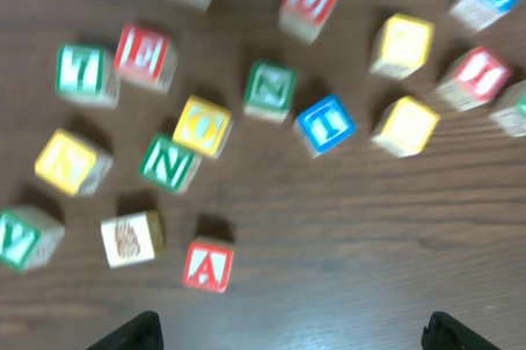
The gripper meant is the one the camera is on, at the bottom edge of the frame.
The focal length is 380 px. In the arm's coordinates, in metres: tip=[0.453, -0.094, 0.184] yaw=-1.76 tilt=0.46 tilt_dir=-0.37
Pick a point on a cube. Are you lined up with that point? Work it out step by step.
Cube: pixel (23, 239)
Spot straight below the gripper: (265, 243)
Error right in the picture ≈ -0.158 m
Error up in the picture ≈ 0.005 m
Picture right, in the arm's axes = (cos(yaw), sin(yaw)) = (cos(-1.76), sin(-1.76)) = (-0.188, -0.982)
Picture up, in the arm's axes = (-sin(yaw), cos(yaw)) = (0.982, -0.188)
Move = error right * picture right + error up * picture up = -0.158 * (-0.188, -0.982) + 0.005 * (0.982, -0.188) = (0.035, 0.154) m
Goal = tip + move = (0.453, -0.094) + (0.035, 0.154) = (0.488, 0.060) m
Distance to move = sqrt(0.035^2 + 0.154^2) = 0.158 m
Lined up (within 0.02 m)? 0.158 >= 0.02, so no
